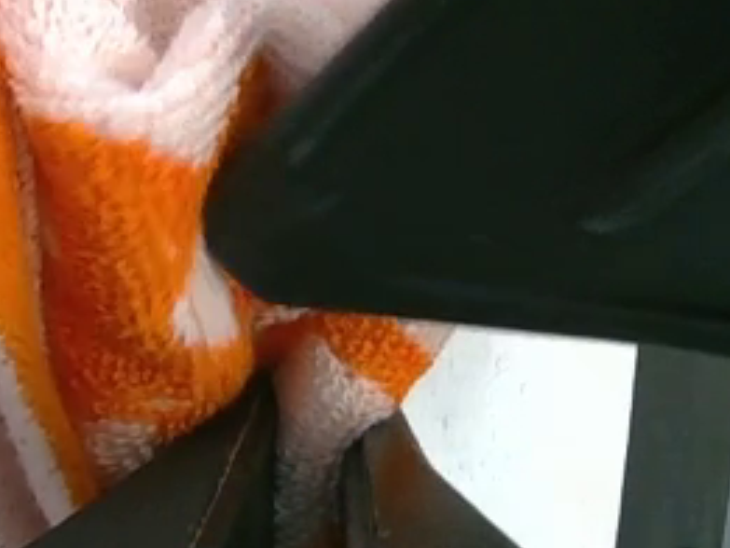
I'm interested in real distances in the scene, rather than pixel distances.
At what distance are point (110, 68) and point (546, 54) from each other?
36 mm

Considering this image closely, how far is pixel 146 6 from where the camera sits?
0.331 ft

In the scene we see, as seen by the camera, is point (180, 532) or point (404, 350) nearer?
point (180, 532)

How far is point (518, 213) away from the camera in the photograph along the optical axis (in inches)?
3.79

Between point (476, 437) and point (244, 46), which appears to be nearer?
point (244, 46)

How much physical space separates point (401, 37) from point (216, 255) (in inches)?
1.06

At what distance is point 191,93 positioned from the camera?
0.09 metres

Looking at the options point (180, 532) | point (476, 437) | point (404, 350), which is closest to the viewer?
point (180, 532)

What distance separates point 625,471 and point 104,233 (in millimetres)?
264

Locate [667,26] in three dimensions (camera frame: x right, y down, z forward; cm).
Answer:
(2.4, -1.9, 8.6)

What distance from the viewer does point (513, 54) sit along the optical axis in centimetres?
9.0

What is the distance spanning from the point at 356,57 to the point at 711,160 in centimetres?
3.1

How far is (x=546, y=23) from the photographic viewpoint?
8.8cm

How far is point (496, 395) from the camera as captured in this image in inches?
9.48

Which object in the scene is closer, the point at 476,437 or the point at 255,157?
the point at 255,157

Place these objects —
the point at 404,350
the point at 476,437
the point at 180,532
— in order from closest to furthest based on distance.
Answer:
the point at 180,532, the point at 404,350, the point at 476,437

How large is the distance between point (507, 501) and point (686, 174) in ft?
0.58

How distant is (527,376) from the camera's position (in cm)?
25.5

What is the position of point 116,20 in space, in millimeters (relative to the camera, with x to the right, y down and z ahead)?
(-22, -22, 95)

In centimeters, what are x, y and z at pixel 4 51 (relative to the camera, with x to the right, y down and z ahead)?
(-3.0, -1.9, 9.1)

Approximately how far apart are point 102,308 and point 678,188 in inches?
1.99

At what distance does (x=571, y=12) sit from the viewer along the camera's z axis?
0.286 feet

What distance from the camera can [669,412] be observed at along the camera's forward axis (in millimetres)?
361
